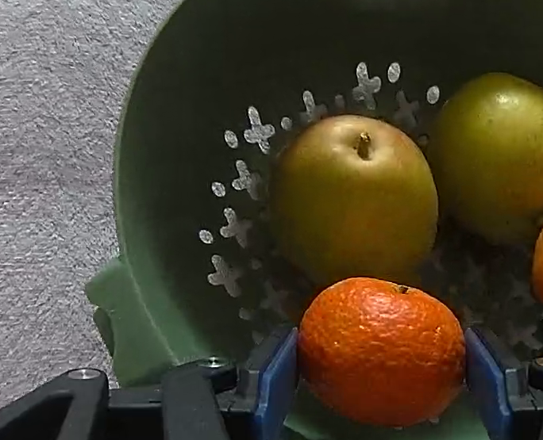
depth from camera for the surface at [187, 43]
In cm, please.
about 18.5 cm
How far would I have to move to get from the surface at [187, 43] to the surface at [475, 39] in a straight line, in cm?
about 12.0 cm
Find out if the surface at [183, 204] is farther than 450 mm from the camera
no
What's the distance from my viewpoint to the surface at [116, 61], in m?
about 0.253 m
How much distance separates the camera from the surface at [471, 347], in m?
about 0.130 m
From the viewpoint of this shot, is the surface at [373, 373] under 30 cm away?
yes
